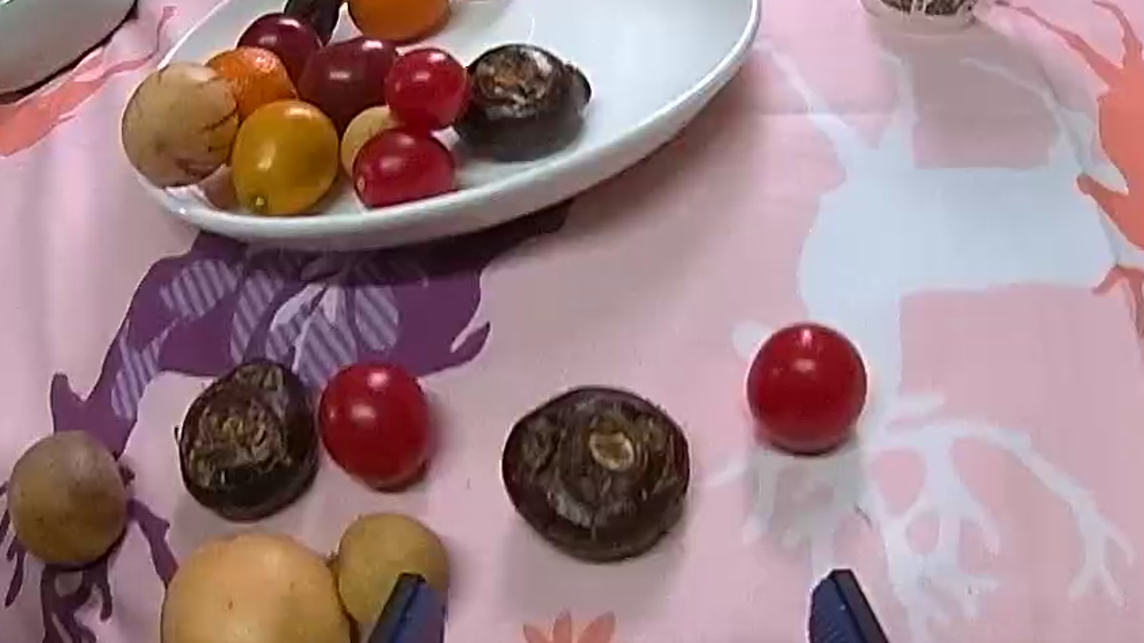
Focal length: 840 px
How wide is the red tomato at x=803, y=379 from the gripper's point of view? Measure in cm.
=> 2.9 centimetres
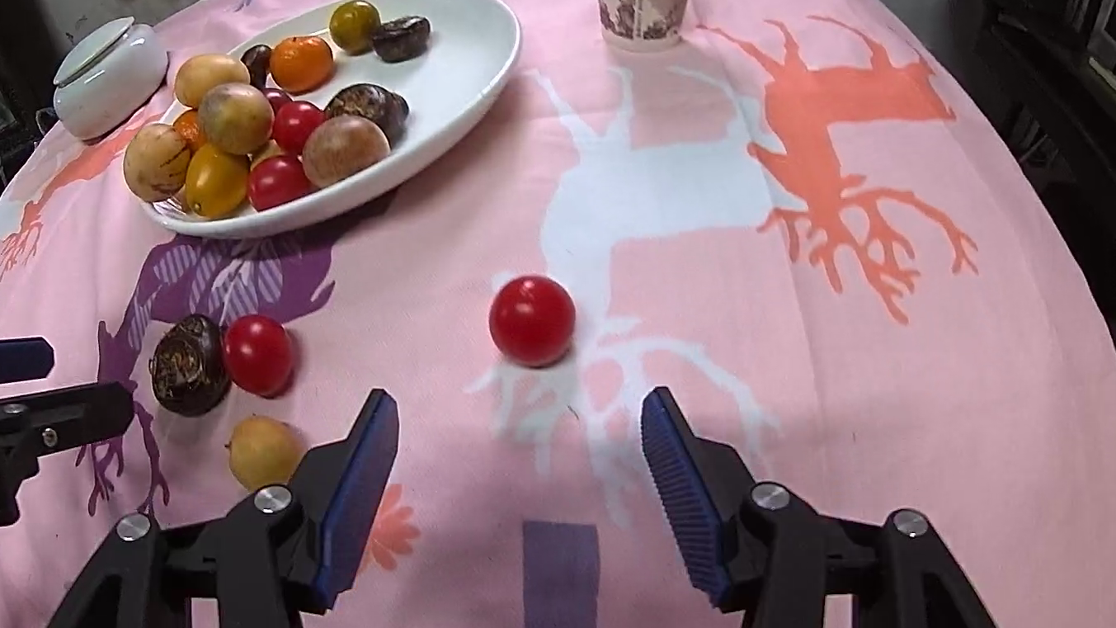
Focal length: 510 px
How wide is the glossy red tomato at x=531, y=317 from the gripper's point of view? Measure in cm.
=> 2.9 centimetres
